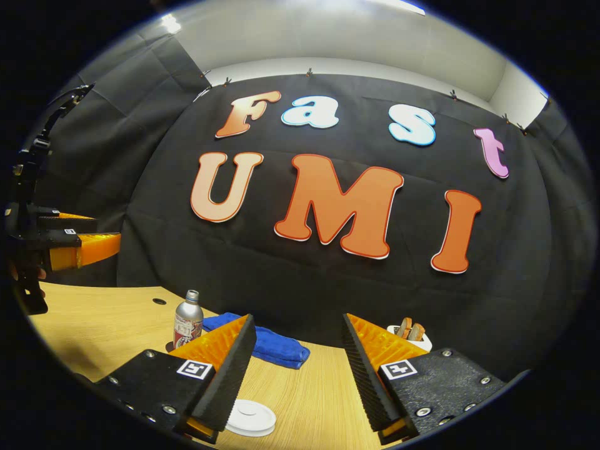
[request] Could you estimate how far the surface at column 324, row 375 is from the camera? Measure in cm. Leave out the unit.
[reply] 39.3
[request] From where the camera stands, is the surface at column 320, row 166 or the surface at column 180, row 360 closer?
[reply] surface at column 180, row 360
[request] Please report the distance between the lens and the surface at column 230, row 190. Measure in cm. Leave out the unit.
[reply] 68.9
